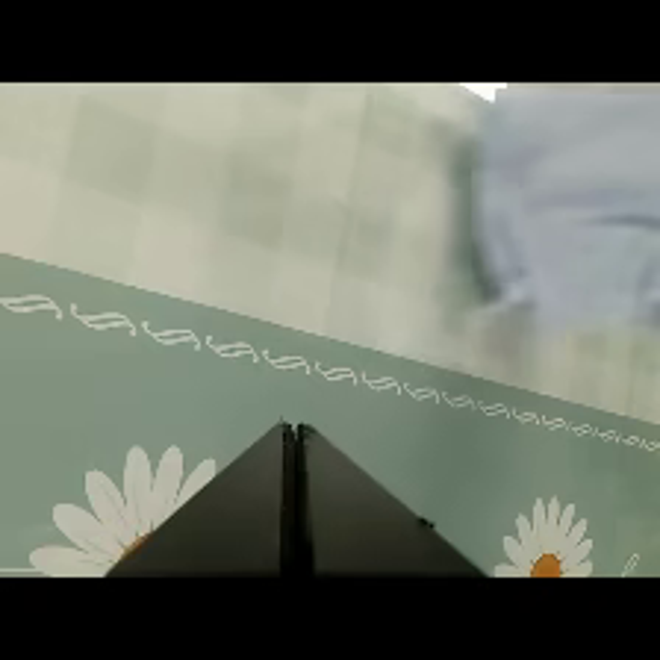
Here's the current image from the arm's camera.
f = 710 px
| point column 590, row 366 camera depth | 55 centimeters |
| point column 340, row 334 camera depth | 41 centimeters |
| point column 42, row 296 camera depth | 31 centimeters |
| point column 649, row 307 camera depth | 59 centimeters |
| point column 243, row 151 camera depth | 37 centimeters |
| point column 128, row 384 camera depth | 33 centimeters |
